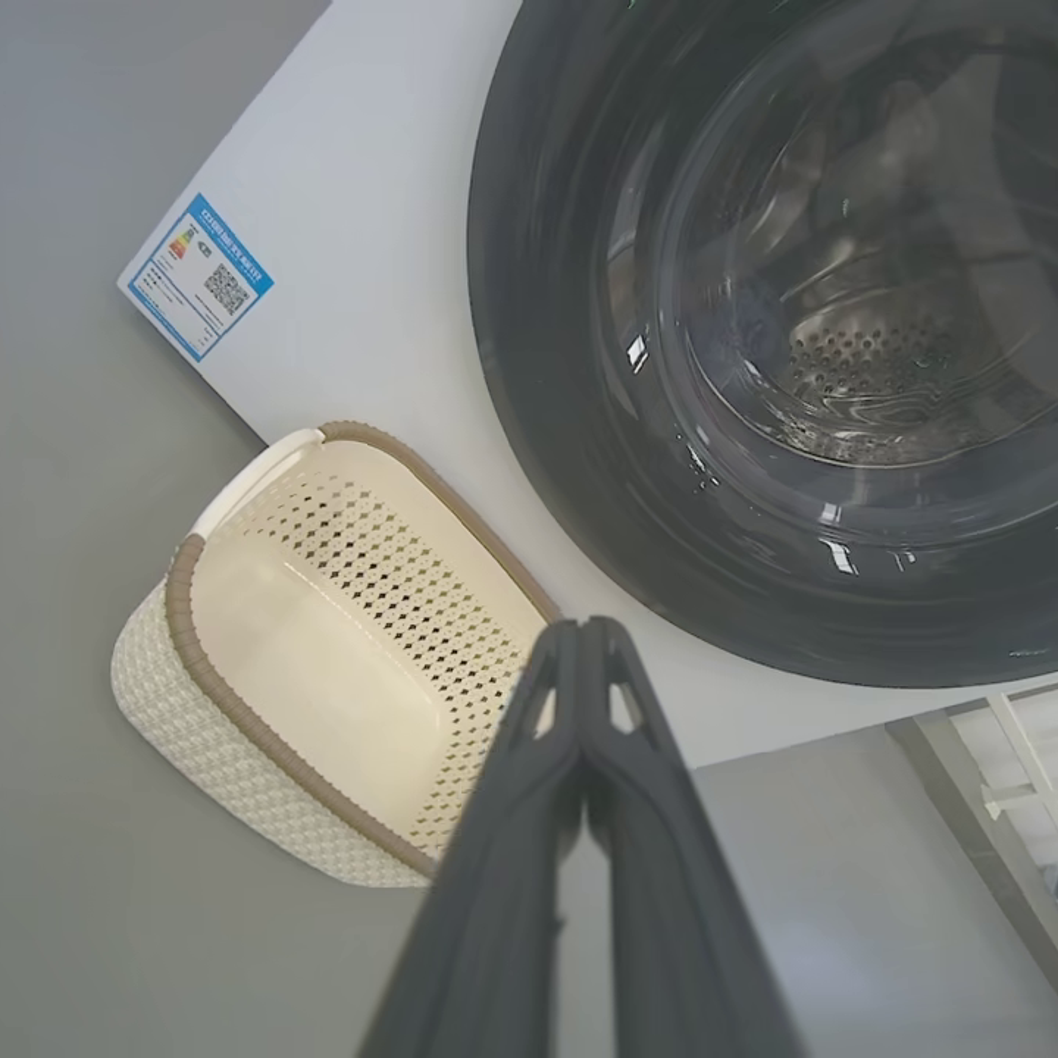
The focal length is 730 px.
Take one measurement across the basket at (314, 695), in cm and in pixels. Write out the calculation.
Real size ≈ 23.8 cm
Opposite edges: (234, 813), (452, 494)
Size in the image = √((452 − 234)² + (813 − 494)²) = 386 px
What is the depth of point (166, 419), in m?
0.509
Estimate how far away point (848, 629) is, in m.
0.462
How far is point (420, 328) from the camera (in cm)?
45.5
